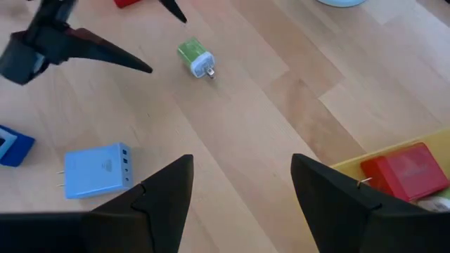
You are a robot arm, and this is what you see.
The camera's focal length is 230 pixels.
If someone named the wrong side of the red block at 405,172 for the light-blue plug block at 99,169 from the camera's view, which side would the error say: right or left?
right
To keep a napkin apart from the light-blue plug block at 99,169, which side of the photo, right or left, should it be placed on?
right
